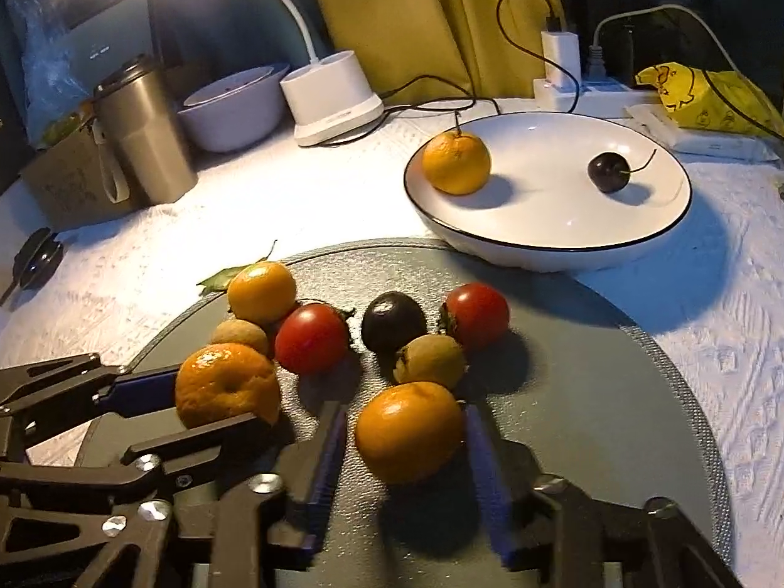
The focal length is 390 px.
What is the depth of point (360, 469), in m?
0.136
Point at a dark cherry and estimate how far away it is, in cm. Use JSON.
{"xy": [609, 172], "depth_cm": 20.3}
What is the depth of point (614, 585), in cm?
8.6
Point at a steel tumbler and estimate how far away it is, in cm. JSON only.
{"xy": [144, 132], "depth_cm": 29.6}
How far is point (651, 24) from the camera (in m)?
0.237
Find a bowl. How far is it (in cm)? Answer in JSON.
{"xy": [235, 110], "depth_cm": 36.1}
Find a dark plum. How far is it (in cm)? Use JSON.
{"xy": [392, 321], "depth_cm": 15.7}
